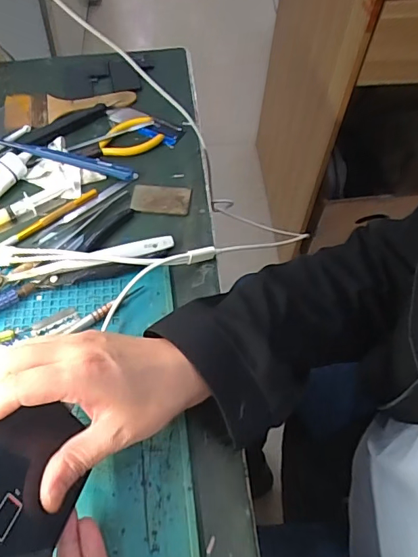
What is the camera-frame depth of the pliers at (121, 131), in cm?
53.7
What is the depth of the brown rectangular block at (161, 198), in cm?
48.9
